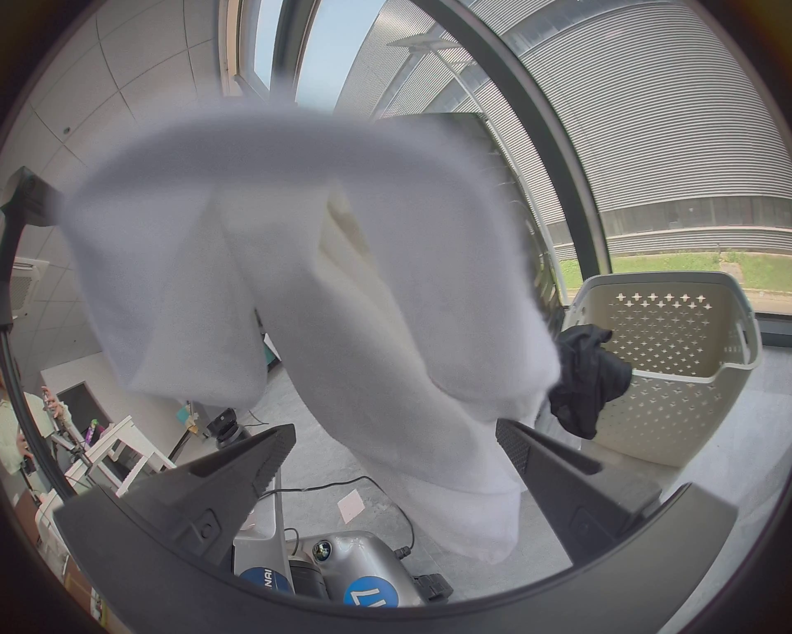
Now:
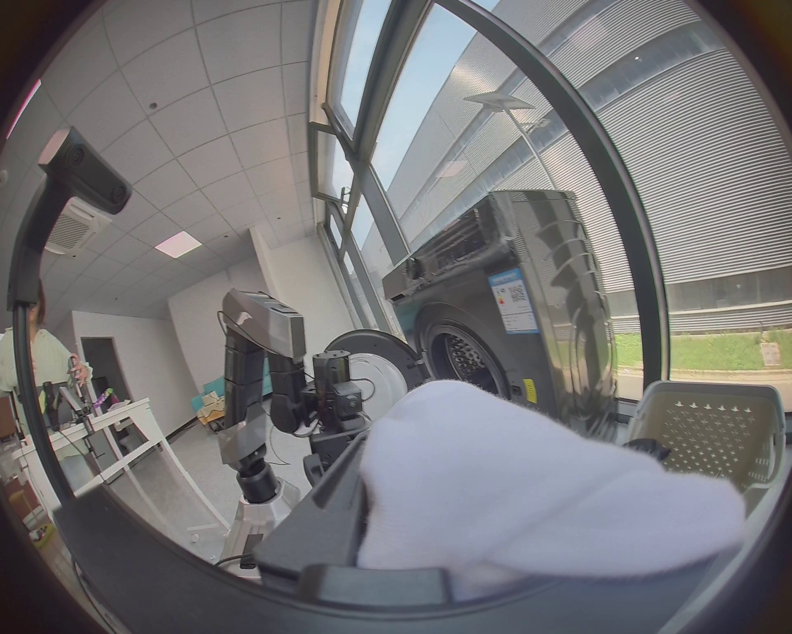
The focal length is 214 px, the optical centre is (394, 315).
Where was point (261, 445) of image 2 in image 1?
[229, 407]
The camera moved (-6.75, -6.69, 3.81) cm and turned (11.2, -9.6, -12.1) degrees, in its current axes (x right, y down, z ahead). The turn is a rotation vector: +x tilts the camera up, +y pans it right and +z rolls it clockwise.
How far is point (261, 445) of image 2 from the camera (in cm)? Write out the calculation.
Same point in image 1: (229, 407)
Lens distortion: too large to triangulate
Depth ≈ 36.3 cm
